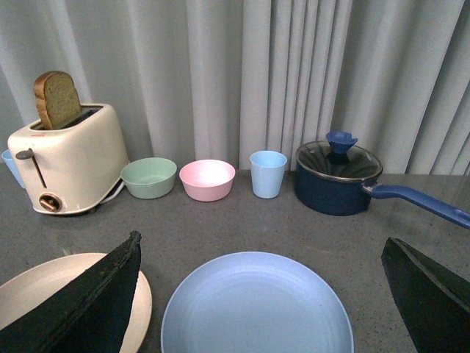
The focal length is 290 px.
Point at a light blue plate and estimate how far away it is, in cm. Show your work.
Position in the image: (257, 304)
Edge pixels: (169, 302), (341, 302)
Size in the image = 341 - 169 = 172 px
Physical size ~ 21.7 cm
Depth = focal length * physical size / size in the image = 290 * 21.7 / 172 = 36.6 cm
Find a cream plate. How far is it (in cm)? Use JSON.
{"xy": [29, 290], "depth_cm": 39.0}
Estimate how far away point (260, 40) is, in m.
0.556
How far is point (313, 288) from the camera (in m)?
0.401
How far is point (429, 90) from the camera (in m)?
0.604
